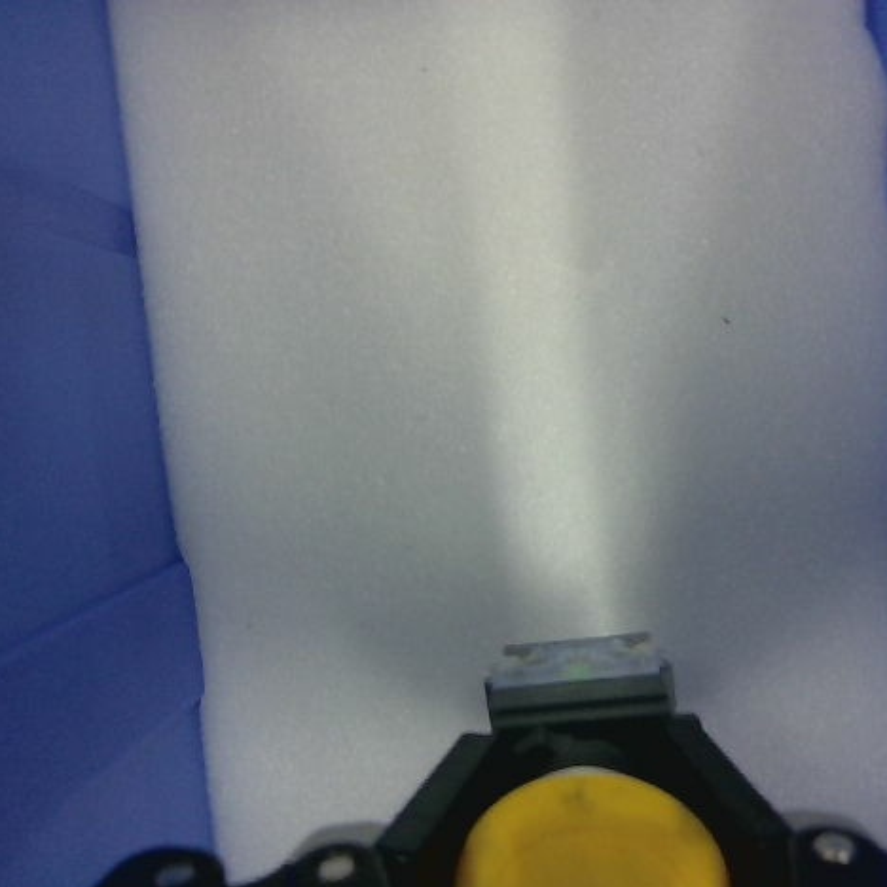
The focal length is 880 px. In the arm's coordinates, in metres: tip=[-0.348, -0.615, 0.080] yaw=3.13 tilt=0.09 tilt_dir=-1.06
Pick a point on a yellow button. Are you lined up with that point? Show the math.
Yellow button: at (573, 842)
Spot straight below the gripper: (578, 778)
Gap right in the image ≈ -0.001 m
Gap up in the image ≈ 0.007 m (measured parallel to the ground, though from here the point appears below the landing spot)
Image right, in the arm's axes = (cos(yaw), sin(yaw)) = (cos(3.13), sin(3.13)) = (-1.000, 0.012)
Image up, in the arm's axes = (-sin(yaw), cos(yaw)) = (-0.012, -1.000)
Move = gap right × image right + gap up × image up = -0.001 × (-1.000, 0.012) + 0.007 × (-0.012, -1.000) = (0.001, -0.007) m
Goal = tip + move = (-0.348, -0.615) + (0.001, -0.007) = (-0.347, -0.622) m
Distance to move = √(0.001² + (-0.007)²) = 0.007 m
Lined up (within 0.02 m)? 0.007 < 0.02, so yes
